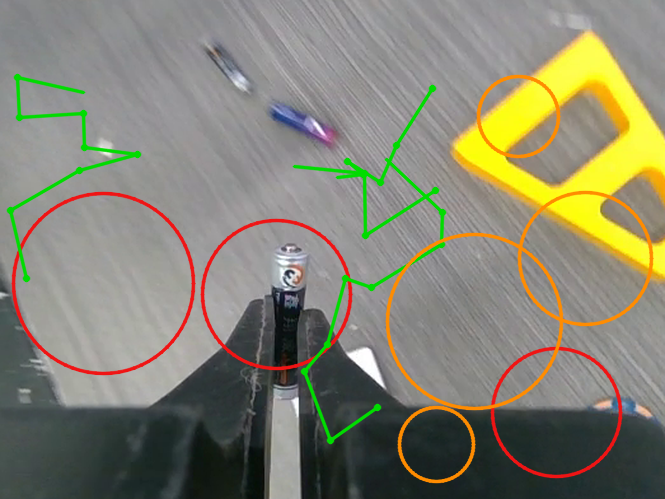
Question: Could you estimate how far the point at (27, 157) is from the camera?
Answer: Close to 356 mm.

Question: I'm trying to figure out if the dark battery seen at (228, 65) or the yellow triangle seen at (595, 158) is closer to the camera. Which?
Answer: The yellow triangle sits closer.

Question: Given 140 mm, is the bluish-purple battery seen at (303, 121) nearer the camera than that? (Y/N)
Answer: N

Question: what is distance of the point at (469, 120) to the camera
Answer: 320 mm.

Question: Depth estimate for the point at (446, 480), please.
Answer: Roughly 32 mm from the viewpoint.

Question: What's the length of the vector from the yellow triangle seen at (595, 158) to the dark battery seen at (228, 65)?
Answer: approx 217 mm

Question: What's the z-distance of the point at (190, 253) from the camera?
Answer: Around 327 mm.

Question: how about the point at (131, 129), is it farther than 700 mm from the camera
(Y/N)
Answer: N

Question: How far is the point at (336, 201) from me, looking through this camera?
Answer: About 321 mm.

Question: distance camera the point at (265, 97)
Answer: 340 mm.

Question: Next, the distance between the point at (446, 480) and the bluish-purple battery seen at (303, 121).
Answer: Straight line: 307 mm.

